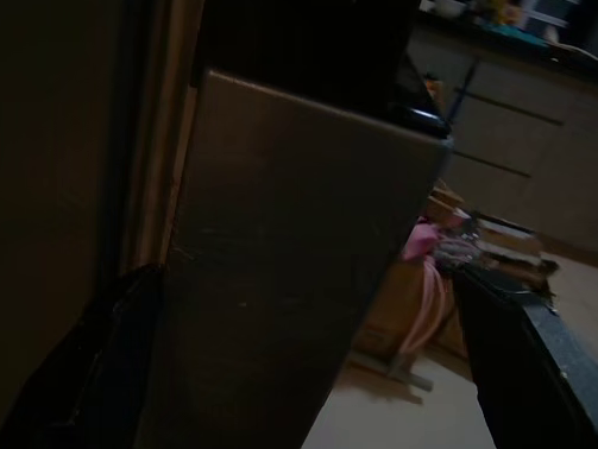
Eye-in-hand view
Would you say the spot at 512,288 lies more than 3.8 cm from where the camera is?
yes

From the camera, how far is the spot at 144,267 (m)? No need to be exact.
0.10

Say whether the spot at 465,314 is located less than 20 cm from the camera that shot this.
yes

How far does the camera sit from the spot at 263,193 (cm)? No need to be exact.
9

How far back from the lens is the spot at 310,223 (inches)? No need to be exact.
4

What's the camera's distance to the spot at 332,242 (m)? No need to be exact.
0.10

